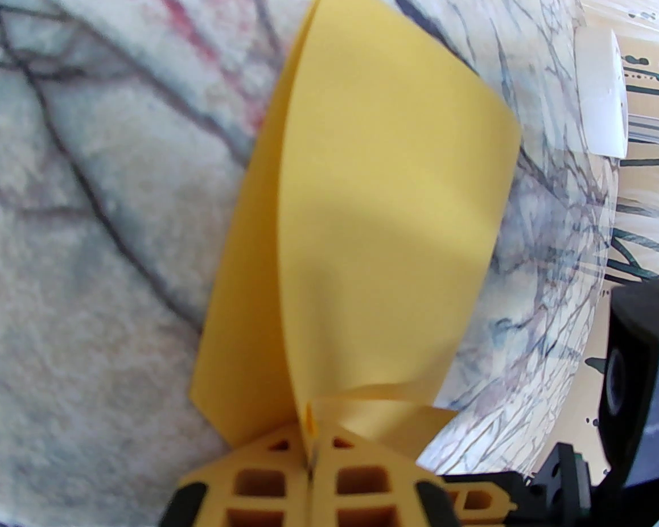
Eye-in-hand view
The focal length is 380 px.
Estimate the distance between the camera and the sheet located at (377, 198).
9.0 centimeters.
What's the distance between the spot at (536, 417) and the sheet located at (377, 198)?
37.6 centimeters.
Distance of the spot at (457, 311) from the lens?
13.0 centimeters.
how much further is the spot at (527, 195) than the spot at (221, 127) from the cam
9.7 centimeters.
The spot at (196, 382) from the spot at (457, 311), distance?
9.4 centimeters.
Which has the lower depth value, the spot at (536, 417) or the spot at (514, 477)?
The spot at (514, 477).
